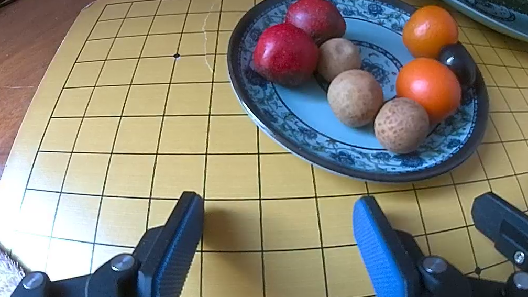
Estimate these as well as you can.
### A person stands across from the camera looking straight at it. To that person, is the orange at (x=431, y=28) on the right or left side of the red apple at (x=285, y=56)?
Left.

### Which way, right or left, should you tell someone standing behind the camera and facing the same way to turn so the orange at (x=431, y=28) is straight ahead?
Right.

